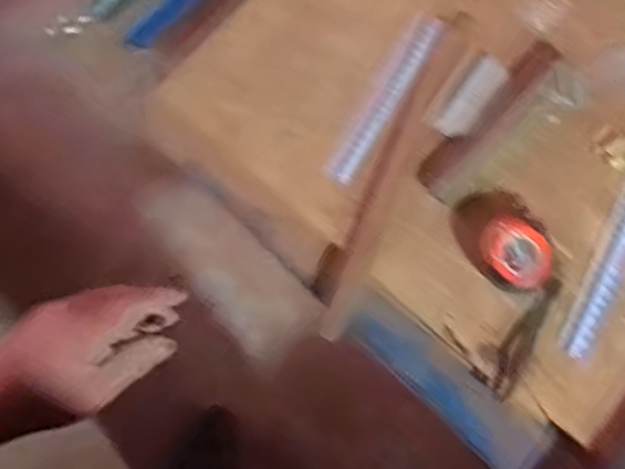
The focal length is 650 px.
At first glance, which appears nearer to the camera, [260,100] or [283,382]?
[260,100]

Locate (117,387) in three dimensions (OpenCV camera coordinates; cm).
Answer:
(-13.2, 10.4, 48.6)

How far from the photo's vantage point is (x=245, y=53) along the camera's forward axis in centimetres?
65.1

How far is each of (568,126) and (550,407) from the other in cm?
25.7

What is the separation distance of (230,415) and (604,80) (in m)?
1.116

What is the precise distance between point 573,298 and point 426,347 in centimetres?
13.7

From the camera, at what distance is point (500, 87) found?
1.965 feet

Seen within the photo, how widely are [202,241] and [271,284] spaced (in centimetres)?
17.9

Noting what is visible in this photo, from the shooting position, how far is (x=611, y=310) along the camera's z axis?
1.766ft

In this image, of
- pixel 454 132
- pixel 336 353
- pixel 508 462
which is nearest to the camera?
pixel 508 462

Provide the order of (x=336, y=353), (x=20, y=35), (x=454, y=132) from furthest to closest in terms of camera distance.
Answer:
(x=20, y=35) > (x=336, y=353) > (x=454, y=132)

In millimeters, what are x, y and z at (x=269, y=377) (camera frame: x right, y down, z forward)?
(-86, 305, 1461)

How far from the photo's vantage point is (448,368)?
0.567 m

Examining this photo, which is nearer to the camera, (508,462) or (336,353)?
(508,462)

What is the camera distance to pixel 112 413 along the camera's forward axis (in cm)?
145.1

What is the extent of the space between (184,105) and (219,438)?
0.968 meters

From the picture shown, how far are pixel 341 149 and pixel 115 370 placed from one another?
0.901 ft

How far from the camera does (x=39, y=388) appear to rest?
463 millimetres

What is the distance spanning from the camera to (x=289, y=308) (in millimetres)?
1464

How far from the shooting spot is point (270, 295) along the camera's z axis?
147.1 cm

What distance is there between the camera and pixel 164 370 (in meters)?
1.476

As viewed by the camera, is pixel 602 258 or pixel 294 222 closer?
pixel 602 258

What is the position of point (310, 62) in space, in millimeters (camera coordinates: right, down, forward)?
(-1, -172, 639)
